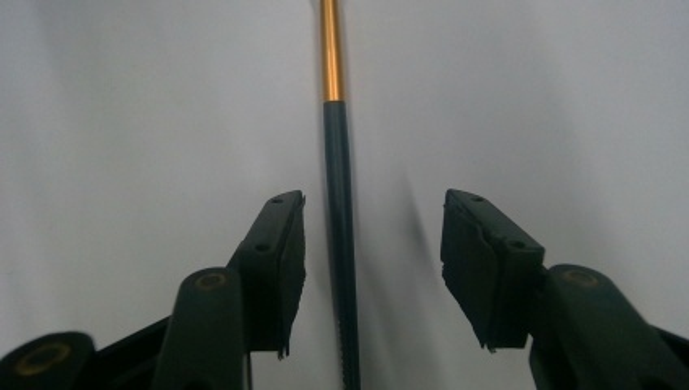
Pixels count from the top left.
Where along the depth axis is the brush at pixel (340, 202), counting from the camera? [inches] 4.7 inches
Please tell me whether point (173, 64) or point (546, 345) is farther from the camera. point (173, 64)
Can you tell how far point (660, 111) is from the camera? [inches] 4.8 inches
